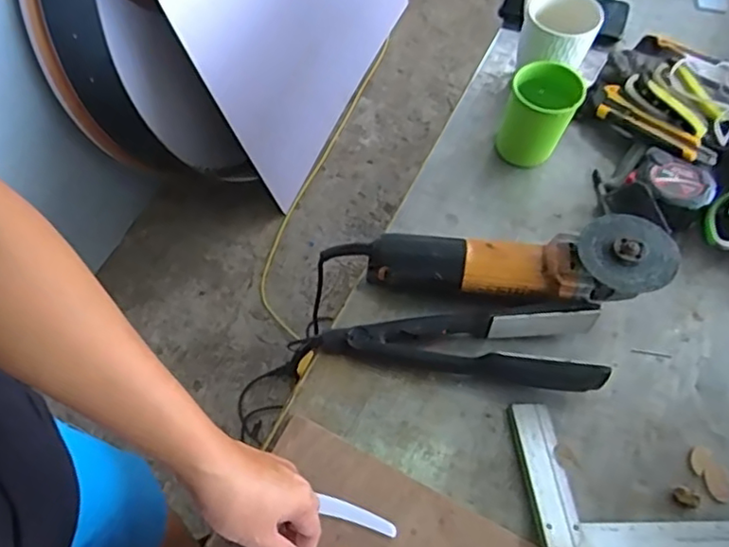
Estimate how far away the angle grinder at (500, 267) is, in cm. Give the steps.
Edge pixels: (320, 258), (680, 258)
True size ≈ 37.0 cm
Apparent size = 680 − 320 = 360 px
Focal length ≈ 620 px
Depth = focal length × true size ÷ apparent size = 620 × 37.0 ÷ 360 = 63.7 cm
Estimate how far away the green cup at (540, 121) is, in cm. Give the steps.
Edge pixels: (565, 64), (505, 162)
True size ≈ 13.5 cm
Apparent size = √((565 − 505)² + (162 − 64)²) = 115 px
Depth = focal length × true size ÷ apparent size = 620 × 13.5 ÷ 115 = 72.8 cm
